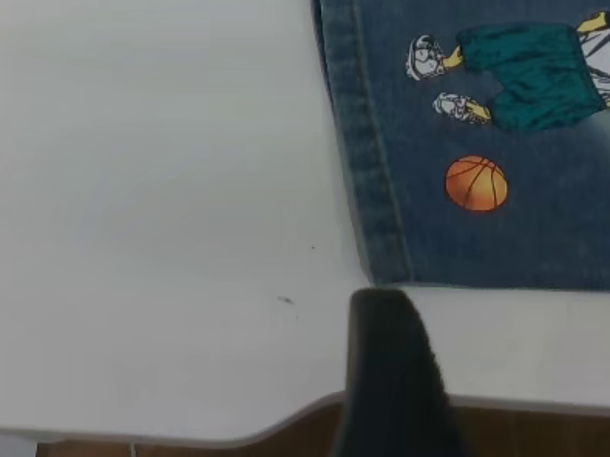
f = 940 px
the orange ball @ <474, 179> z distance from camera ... 42cm
